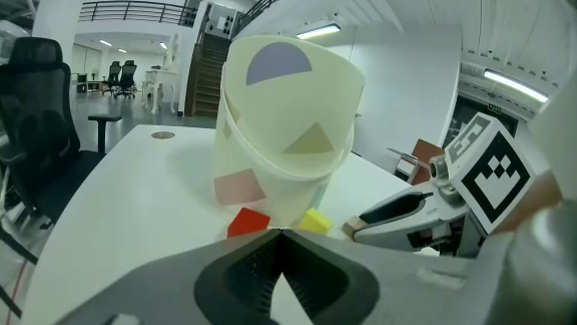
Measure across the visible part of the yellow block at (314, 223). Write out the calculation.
True size ≈ 3.0 cm
Edge pixels: (303, 216), (328, 232)
Apparent size = √((328 - 303)² + (232 - 216)²) = 30 px
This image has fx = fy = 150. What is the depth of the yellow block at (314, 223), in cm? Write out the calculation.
Distance from the camera = focal length × true size / apparent size = 150 × 3.0 / 30 = 15.0 cm
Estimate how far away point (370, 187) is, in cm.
33.5
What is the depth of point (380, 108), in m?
2.127
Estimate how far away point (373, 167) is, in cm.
51.8
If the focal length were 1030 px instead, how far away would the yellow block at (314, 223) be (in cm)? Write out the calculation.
Distance from the camera = focal length × true size / apparent size = 1030 × 3.0 / 30 = 103.0 cm
